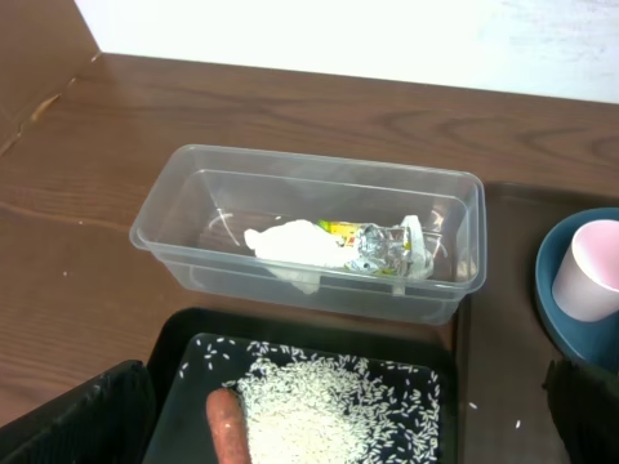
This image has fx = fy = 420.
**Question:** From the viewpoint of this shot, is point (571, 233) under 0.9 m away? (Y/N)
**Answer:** Y

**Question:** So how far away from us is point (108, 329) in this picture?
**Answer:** About 0.447 m

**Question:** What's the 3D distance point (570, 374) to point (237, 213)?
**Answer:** About 0.455 m

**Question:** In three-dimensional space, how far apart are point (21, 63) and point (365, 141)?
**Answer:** About 0.510 m

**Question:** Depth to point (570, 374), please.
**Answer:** About 0.083 m

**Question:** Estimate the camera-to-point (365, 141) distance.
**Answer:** About 0.577 m

